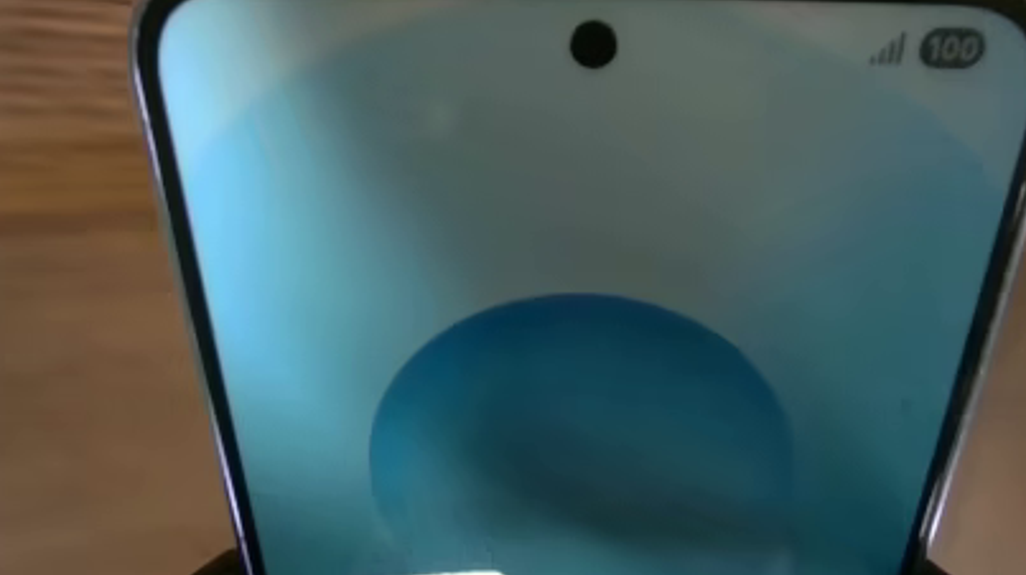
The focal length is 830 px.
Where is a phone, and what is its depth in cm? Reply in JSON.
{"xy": [594, 209], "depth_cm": 6.7}
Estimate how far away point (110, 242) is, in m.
0.132
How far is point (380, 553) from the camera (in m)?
0.083
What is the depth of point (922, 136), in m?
0.064
